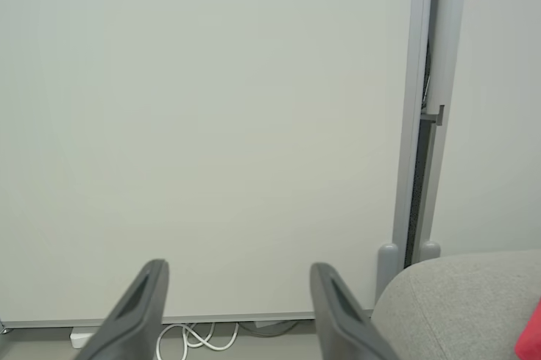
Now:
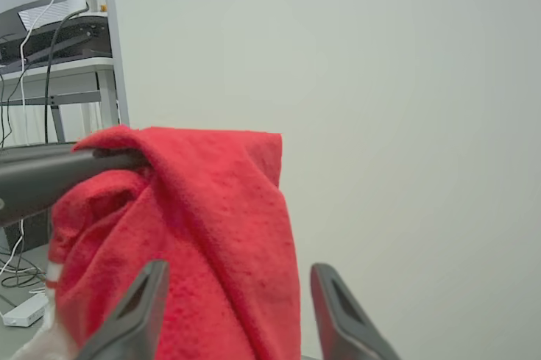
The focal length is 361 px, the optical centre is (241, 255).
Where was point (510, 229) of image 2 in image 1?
[298, 160]
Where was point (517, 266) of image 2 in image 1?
[310, 191]
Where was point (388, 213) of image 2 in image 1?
[196, 162]
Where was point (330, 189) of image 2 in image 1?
[137, 147]
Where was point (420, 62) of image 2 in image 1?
[189, 9]
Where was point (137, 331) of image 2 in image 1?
on the gripper
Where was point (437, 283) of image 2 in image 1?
[253, 219]
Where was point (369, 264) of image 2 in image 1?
[192, 214]
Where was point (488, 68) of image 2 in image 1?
[248, 12]
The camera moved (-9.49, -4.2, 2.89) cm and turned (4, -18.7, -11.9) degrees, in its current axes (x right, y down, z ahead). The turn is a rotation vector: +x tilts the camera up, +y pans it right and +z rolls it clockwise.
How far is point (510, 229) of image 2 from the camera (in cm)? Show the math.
In image 1: (298, 160)
Lens distortion: too large to triangulate
Depth ≈ 56.8 cm
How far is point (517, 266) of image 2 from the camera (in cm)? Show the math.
In image 1: (310, 191)
Lens distortion: too large to triangulate
Depth ≈ 58.1 cm
